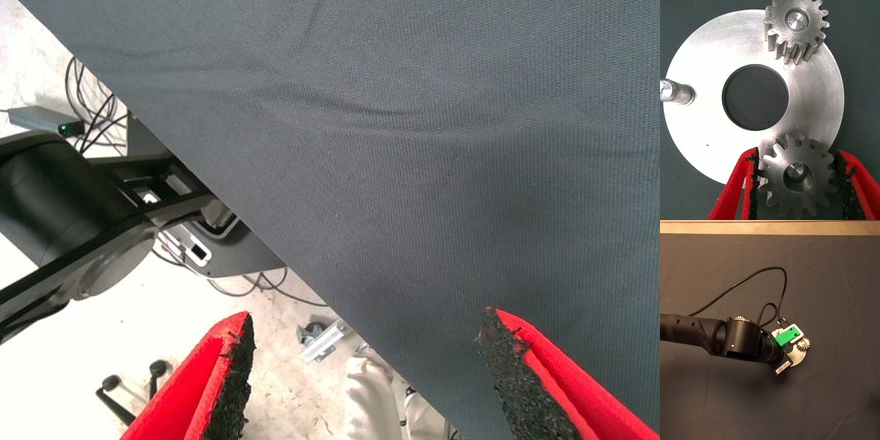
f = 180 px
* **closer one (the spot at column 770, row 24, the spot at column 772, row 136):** the spot at column 770, row 24
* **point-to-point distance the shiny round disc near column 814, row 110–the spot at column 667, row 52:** 12.1 cm
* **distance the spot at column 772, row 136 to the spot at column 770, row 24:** 7.6 cm
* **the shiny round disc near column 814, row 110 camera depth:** 13.4 cm
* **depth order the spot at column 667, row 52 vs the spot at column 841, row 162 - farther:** the spot at column 667, row 52
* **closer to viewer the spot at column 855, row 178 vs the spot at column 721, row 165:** the spot at column 855, row 178
